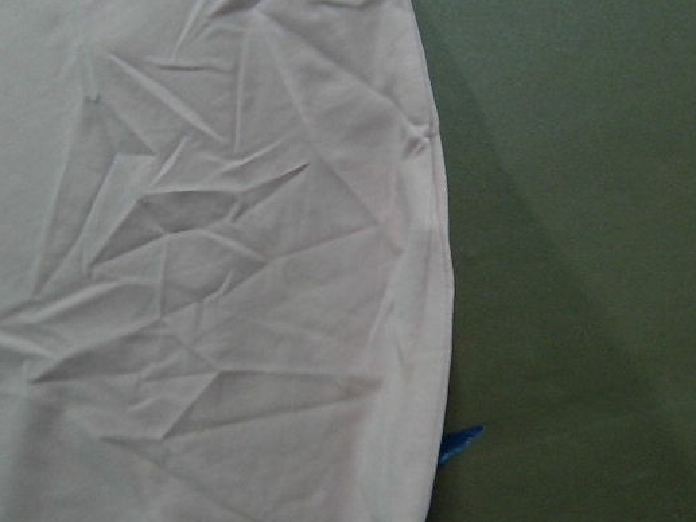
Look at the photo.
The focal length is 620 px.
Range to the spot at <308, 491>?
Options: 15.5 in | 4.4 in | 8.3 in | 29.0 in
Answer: 8.3 in
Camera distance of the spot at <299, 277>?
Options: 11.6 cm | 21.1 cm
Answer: 21.1 cm
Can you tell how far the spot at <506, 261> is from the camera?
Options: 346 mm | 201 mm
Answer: 201 mm
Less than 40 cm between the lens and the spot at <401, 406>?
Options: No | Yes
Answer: Yes
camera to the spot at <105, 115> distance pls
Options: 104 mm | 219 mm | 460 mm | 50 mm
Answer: 219 mm
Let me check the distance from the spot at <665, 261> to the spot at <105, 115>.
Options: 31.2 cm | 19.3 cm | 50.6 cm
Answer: 19.3 cm
